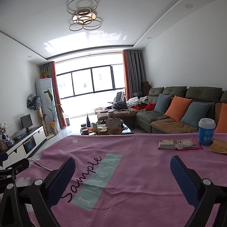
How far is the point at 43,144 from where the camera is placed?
2457 millimetres

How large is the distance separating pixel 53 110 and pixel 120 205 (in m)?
3.601

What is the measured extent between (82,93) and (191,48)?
4288 millimetres

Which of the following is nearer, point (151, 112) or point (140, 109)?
point (151, 112)

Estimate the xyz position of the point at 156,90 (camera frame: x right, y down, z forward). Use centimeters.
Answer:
(105.9, -60.0, 273.6)

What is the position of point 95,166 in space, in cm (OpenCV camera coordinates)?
(-4.6, 13.4, 27.6)

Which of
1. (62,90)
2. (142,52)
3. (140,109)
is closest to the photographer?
(140,109)

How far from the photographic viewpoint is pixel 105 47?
324.6 centimetres

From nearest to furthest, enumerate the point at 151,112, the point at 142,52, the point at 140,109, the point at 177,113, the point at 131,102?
the point at 177,113 < the point at 151,112 < the point at 140,109 < the point at 131,102 < the point at 142,52

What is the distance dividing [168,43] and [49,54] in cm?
322.1

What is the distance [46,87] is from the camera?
3.108 meters

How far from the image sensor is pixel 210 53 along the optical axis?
1.121 meters

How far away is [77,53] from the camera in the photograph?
3271 mm

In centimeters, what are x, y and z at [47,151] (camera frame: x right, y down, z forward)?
(-25.5, 13.4, 37.8)

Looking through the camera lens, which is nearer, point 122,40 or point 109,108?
point 122,40

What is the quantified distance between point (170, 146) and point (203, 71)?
1841mm

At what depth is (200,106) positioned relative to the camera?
1.198m

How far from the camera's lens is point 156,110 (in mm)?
2260

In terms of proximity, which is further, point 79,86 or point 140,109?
point 79,86

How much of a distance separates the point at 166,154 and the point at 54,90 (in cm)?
388.5

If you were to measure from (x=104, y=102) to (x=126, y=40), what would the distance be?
279.1 centimetres

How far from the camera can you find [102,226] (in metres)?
0.112

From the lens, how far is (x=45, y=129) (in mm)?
2871
